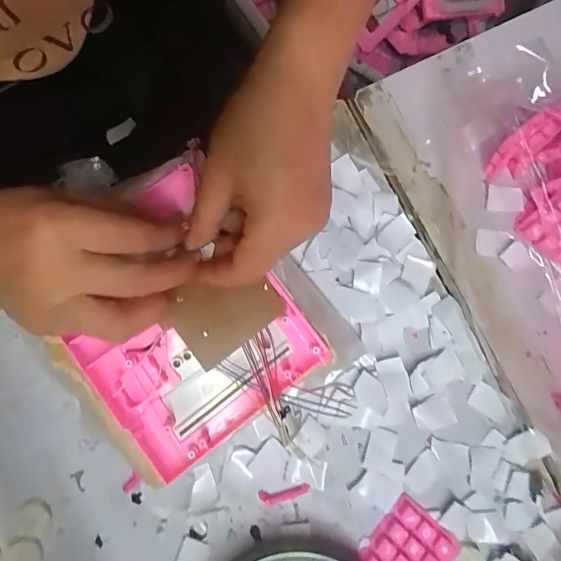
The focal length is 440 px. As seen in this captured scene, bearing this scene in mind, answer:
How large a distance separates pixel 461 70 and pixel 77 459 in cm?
41.7

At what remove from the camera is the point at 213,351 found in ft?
0.973

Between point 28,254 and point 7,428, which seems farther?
point 7,428

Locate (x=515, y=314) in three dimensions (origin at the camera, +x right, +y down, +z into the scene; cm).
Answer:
(17.7, 2.4, 33.5)

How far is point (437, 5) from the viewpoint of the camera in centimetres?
61.0

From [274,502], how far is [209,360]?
0.386ft

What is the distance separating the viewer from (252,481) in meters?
0.331

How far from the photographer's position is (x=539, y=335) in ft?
1.112

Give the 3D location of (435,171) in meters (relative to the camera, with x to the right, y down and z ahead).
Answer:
(0.122, -0.087, 0.338)

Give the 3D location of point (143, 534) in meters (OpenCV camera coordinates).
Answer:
(-0.096, 0.175, 0.326)

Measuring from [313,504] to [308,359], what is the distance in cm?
11.1

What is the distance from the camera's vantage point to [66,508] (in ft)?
1.060

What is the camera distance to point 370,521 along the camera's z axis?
33.6 cm

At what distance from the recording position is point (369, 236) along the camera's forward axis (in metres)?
0.341

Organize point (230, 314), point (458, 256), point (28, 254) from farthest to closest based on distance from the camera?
point (458, 256) > point (230, 314) > point (28, 254)

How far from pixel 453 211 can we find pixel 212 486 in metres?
0.270

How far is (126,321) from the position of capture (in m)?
0.232

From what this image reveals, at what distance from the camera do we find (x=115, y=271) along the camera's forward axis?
0.231 metres

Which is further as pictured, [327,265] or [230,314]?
[327,265]

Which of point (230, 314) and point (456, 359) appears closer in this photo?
point (230, 314)

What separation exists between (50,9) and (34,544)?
33.9 cm

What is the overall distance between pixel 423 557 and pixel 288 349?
0.567 ft

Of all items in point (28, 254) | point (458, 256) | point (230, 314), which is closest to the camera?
point (28, 254)
